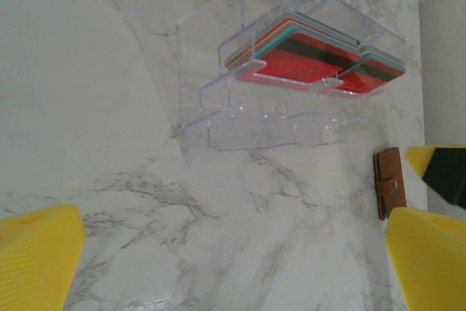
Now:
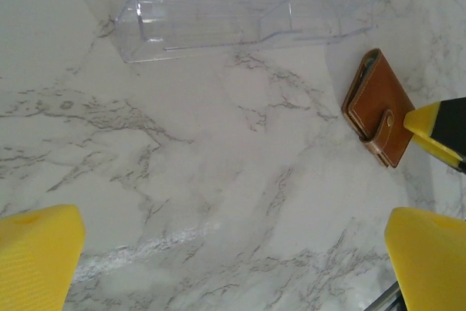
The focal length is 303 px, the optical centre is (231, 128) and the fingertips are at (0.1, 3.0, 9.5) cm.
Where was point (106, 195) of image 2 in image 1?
[156, 255]
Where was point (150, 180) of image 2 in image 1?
[186, 246]
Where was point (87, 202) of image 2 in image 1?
[143, 260]
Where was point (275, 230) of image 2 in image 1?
[267, 298]
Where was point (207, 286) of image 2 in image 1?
out of view
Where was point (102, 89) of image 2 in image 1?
[166, 174]
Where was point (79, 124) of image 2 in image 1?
[148, 199]
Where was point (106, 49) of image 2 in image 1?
[172, 146]
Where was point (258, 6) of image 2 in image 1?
[271, 123]
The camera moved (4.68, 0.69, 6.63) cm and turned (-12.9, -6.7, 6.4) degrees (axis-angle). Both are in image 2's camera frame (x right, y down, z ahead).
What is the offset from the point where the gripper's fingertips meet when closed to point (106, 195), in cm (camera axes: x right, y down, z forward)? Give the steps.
Match in image 1: (156, 255)
Lens distortion: small
With the camera's turn undone = (156, 255) rotated by (12.9, 6.7, -6.4) degrees = (206, 184)
Disparity in x = 206 - 106 = 100 px
Pixels from centre = 206 - 231 = -25 px
Depth = (focal length × move right - pixels from centre × move ahead) / disparity = (303 × 4.68 - (-25) × 6.63) / 100 = (1418.04 - (-165.75)) / 100 = 1583.79 / 100 = 15.8 cm
Right of the camera = (x - centre x) × depth / focal length = (106 - 231) × 15.8 / 303 = -6.5 cm
Down from the camera = (y - centre y) × depth / focal length = (195 - 128) × 15.8 / 303 = 3.5 cm
Offset = (right, down, depth) - fingertips = (-6.5, 3.5, 15.8) - (0.1, 3.0, 9.5) = (-6.6, 0.5, 6.3) cm
If I closed now, would that point be between the fingertips? no
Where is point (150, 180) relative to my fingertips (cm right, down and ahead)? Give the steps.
Match in image 1: (186, 246)
Lens distortion: small
With the camera's turn undone = (186, 246) rotated by (12.9, 6.7, -6.4) degrees = (232, 174)
Disparity in x = 232 - 150 = 82 px
Pixels from centre = 232 - 231 = 1 px
Depth = (focal length × move right - pixels from centre × move ahead) / disparity = (303 × 4.68 - 1 × 6.63) / 82 = (1418.04 - 6.63) / 82 = 1411.41 / 82 = 17.2 cm
Right of the camera = (x - centre x) × depth / focal length = (150 - 231) × 17.2 / 303 = -4.6 cm
Down from the camera = (y - centre y) × depth / focal length = (180 - 128) × 17.2 / 303 = 3.0 cm
Offset = (right, down, depth) - fingertips = (-4.6, 3.0, 17.2) - (0.1, 3.0, 9.5) = (-4.7, 0.0, 7.7) cm
If I closed now, would that point be between the fingertips? no
